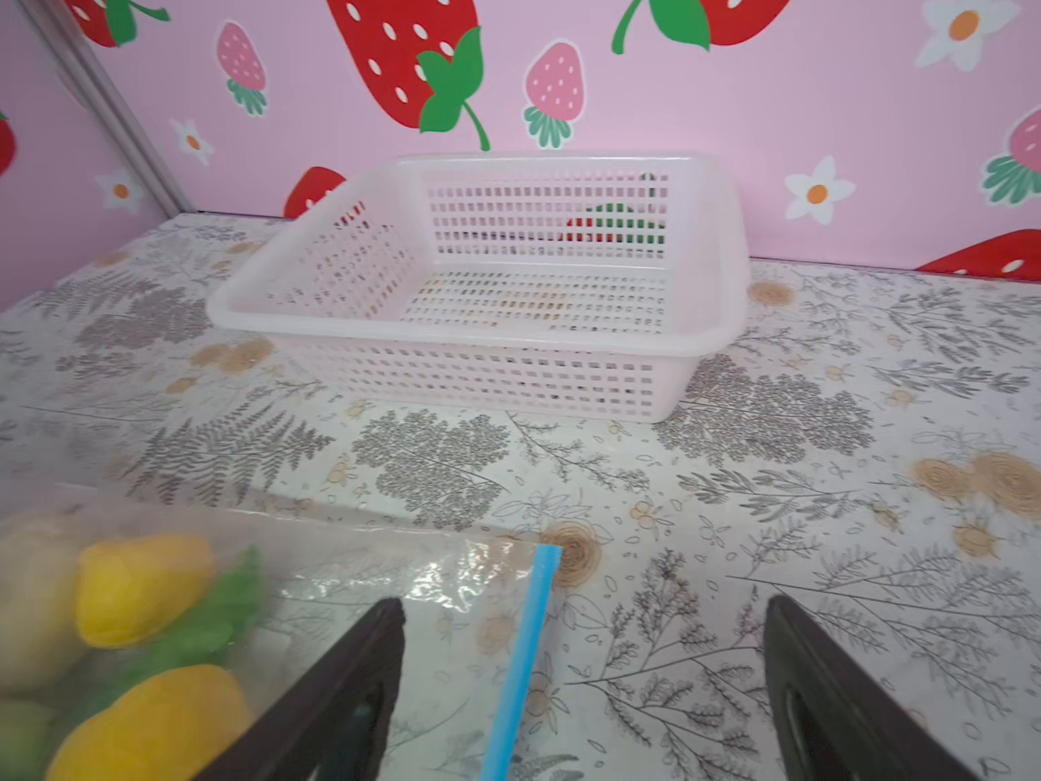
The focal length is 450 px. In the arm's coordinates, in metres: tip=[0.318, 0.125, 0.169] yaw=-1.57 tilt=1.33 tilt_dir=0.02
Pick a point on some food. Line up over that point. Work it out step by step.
Food: at (145, 578)
Spot straight below the gripper: below the picture
Gap right in the picture ≈ -0.224 m
Gap up in the picture ≈ 0.070 m
Picture right, in the arm's axes = (cos(yaw), sin(yaw)) = (cos(-1.57), sin(-1.57)) = (0.001, -1.000)
Picture up, in the arm's axes = (-sin(yaw), cos(yaw)) = (1.000, 0.001)
Move = gap right · picture right + gap up · picture up = -0.224 · (0.001, -1.000) + 0.070 · (1.000, 0.001) = (0.070, 0.224) m
Goal = tip + move = (0.318, 0.125) + (0.070, 0.224) = (0.388, 0.349) m
Length of the move = √(0.070² + 0.224²) = 0.235 m
Lined up before the move (within 0.02 m)? 0.235 ≥ 0.02, so no
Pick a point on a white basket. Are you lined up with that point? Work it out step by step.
White basket: at (503, 282)
Spot straight below the gripper: below the picture
Gap right in the picture ≈ -0.089 m
Gap up in the picture ≈ 0.383 m
Picture right, in the arm's axes = (cos(yaw), sin(yaw)) = (cos(-1.57), sin(-1.57)) = (0.001, -1.000)
Picture up, in the arm's axes = (-sin(yaw), cos(yaw)) = (1.000, 0.001)
Move = gap right · picture right + gap up · picture up = -0.089 · (0.001, -1.000) + 0.383 · (1.000, 0.001) = (0.383, 0.089) m
Goal = tip + move = (0.318, 0.125) + (0.383, 0.089) = (0.701, 0.214) m
Length of the move = √(0.383² + 0.089²) = 0.393 m
Lined up (within 0.02 m)? 0.393 ≥ 0.02, so no
